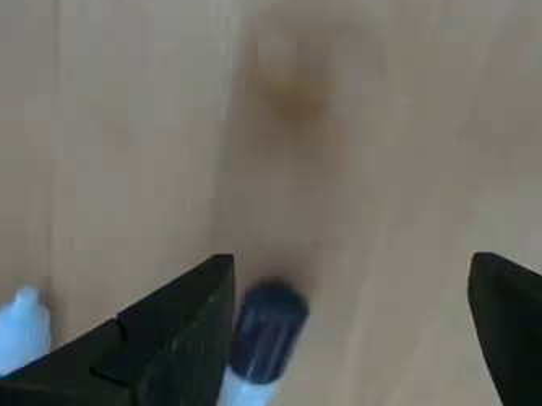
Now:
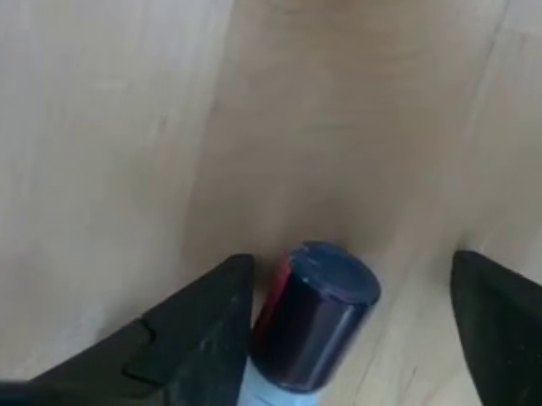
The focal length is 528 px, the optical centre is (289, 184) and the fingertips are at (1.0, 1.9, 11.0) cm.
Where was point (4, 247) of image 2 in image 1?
[81, 282]
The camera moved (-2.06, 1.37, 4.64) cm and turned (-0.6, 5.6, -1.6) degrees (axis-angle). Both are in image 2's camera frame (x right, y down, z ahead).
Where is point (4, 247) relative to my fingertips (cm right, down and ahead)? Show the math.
Same point in image 1: (81, 282)
Lens distortion: small
With the camera's turn undone = (81, 282) rotated by (0.6, -5.6, 1.6) degrees = (17, 274)
Parallax in y = 274 - 247 = 27 px
Pixels from centre = 274 - 184 = 90 px
Depth = (focal length * move down - pixels from centre * move ahead) / parallax = (528 * 1.37 - 90 * 4.64) / 27 = (723.36 - 417.6) / 27 = 305.76 / 27 = 11.3 cm
Right of the camera = (x - centre x) * depth / focal length = (4 - 289) * 11.3 / 528 = -6.1 cm
Down from the camera = (y - centre y) * depth / focal length = (247 - 184) * 11.3 / 528 = 1.3 cm
From the fingertips = (right, down, depth) - fingertips = (-6.1, 1.3, 11.3) - (1.0, 1.9, 11.0) = (-7.1, -0.6, 0.3) cm
Would closing now pinch that exact spot? no
